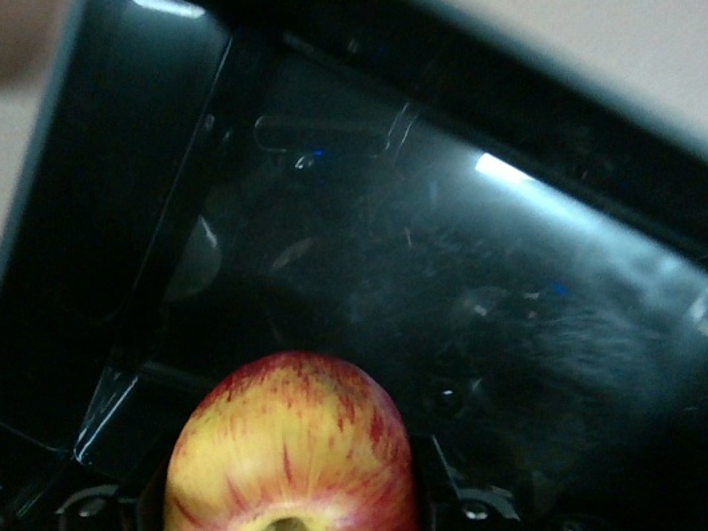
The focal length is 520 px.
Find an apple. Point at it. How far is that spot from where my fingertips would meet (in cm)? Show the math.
Where the fingertips would meet: at (296, 474), depth ≈ 16.4 cm
Apple: at (290, 480), depth ≈ 12.0 cm
Forward = object depth - fingertip depth = 12.0 - 16.4 = -4.4 cm
Right of the fingertips ≈ 0.1 cm
Down from the fingertips ≈ -1.5 cm
Total distance = √(forward² + right² + down²) = √((-4.4)² + 0.1² + (-1.5)²) = 4.6 cm
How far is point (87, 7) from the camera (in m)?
0.109
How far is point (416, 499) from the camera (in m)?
0.131
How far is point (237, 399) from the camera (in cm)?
13.4
